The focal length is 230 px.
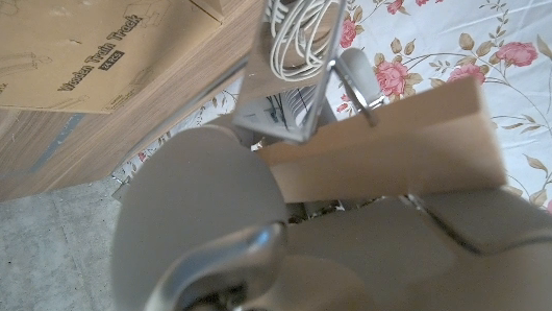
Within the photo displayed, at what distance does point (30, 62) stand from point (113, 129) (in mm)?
375

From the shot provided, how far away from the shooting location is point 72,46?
0.628 feet

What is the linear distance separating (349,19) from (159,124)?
1.660 feet

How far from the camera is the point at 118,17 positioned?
18.4cm

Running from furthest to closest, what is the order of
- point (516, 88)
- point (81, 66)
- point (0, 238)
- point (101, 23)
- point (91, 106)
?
point (0, 238), point (516, 88), point (91, 106), point (81, 66), point (101, 23)

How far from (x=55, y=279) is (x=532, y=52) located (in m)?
1.167

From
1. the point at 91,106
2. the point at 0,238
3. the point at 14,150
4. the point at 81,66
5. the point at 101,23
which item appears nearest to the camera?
the point at 101,23

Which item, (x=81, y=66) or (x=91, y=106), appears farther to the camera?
(x=91, y=106)

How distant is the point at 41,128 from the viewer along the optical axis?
1.315 ft

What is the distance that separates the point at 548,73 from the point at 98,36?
553 mm

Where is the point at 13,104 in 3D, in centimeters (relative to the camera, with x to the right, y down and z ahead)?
(-25.3, -4.5, 22.2)

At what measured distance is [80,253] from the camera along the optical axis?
744 mm

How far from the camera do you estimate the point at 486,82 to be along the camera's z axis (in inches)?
14.14

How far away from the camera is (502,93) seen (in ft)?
1.157

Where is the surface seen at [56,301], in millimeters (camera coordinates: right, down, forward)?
(-625, 380, 666)

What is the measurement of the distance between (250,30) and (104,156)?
54.7 cm

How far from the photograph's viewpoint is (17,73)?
193 millimetres

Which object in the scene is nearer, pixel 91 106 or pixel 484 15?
pixel 91 106

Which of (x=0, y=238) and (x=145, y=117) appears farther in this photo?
(x=0, y=238)

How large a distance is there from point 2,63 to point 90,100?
8.9 cm

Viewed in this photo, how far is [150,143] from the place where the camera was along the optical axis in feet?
2.415

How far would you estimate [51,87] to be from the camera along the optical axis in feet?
0.730

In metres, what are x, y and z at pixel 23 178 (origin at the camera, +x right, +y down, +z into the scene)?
(-0.613, 0.052, 0.562)
